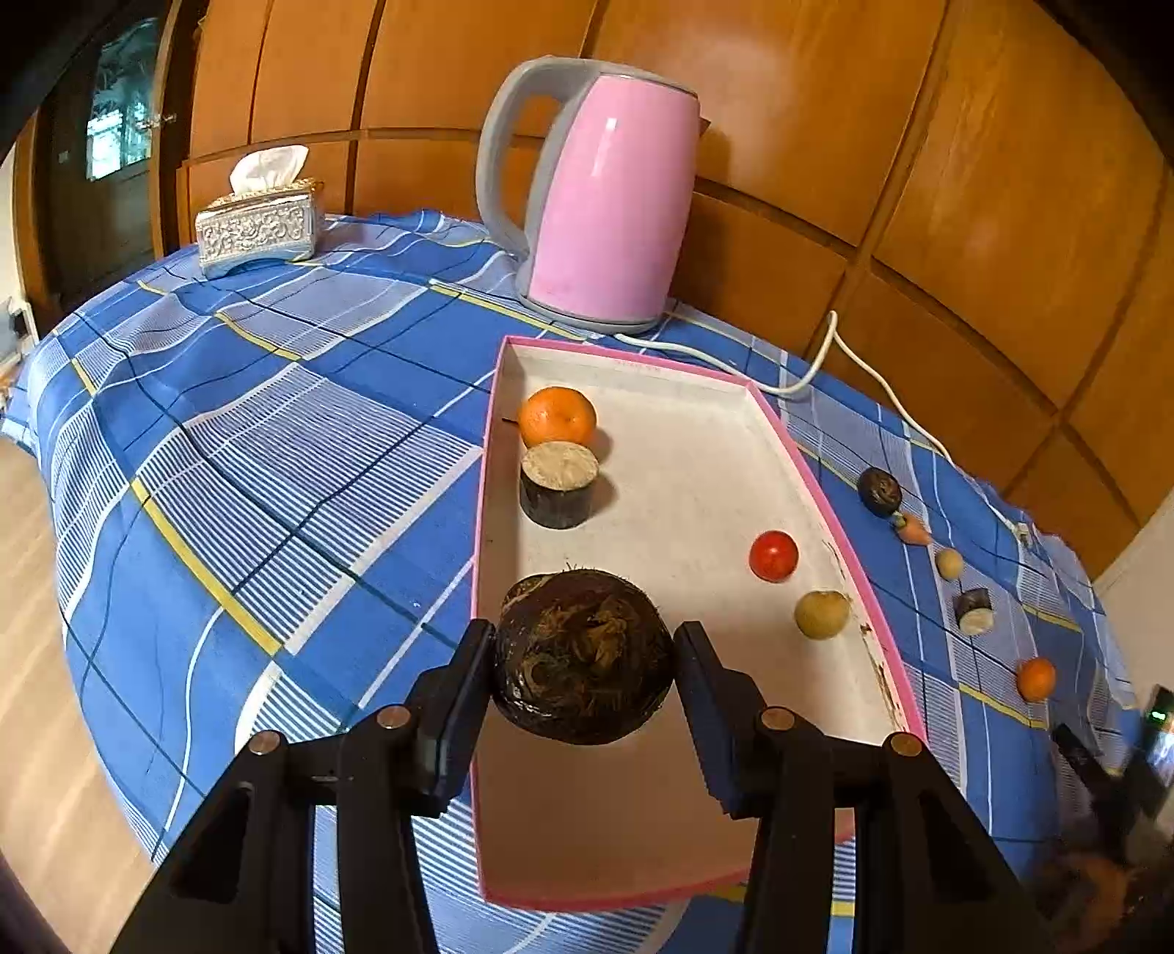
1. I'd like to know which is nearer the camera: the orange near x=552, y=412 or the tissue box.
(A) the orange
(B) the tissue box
(A)
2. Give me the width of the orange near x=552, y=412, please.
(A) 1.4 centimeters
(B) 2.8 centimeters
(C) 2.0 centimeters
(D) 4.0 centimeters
(D)
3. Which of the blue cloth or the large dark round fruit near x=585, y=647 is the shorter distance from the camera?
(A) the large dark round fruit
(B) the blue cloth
(A)
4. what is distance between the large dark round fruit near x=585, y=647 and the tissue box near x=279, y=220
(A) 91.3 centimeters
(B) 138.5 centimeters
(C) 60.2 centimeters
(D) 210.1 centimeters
(C)
